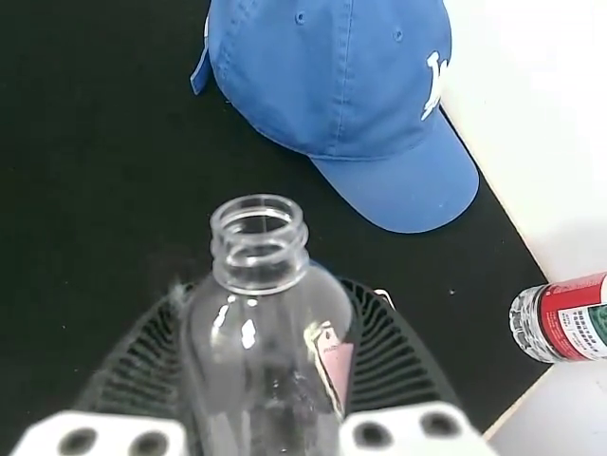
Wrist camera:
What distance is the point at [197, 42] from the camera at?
32.5 cm
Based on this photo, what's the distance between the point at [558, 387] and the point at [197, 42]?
40.0 cm
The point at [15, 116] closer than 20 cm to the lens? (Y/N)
N
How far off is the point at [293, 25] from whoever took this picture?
27.5 cm
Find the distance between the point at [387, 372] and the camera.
9.3 cm
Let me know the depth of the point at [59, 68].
28.5 cm
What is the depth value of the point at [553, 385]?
35.6 cm
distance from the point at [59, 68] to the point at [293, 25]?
15.7 cm
